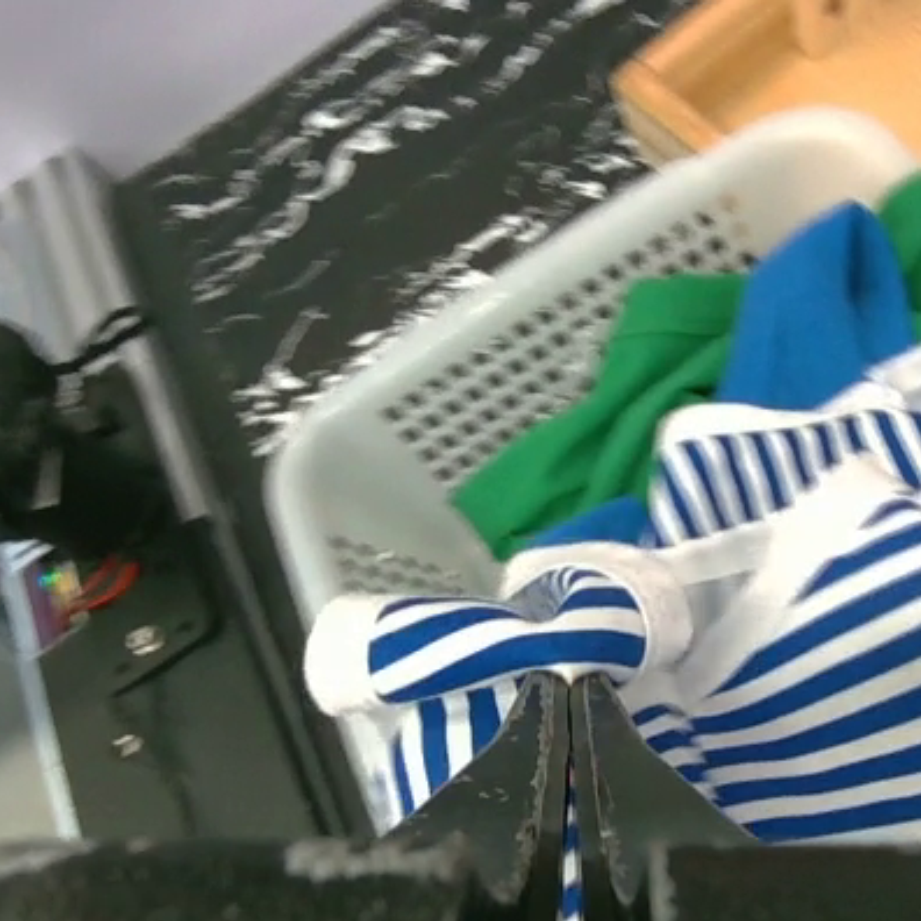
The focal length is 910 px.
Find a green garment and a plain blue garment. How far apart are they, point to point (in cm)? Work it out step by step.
Green garment: at (584, 454), depth: about 34.4 cm
Plain blue garment: at (822, 312), depth: about 29.1 cm
Difference in the image plane: about 8.5 cm
Depth difference = 34.4 - 29.1 = 5.3 cm
Total distance = sqrt(difference in the image plane^2 + depth difference^2) = sqrt(8.5^2 + 5.3^2) = 10.0 cm
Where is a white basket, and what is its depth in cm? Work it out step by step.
Location: (363, 477)
Edges: (298, 604), (787, 112)
Size in pixels = sqrt((787 - 298)^2 + (604 - 112)^2) = 694 px
Real size: about 25.5 cm
Depth = focal length * real size / size in pixels = 910 * 25.5 / 694 = 33.4 cm
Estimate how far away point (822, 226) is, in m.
0.301
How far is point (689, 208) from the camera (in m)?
0.344
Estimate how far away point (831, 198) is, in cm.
33.7
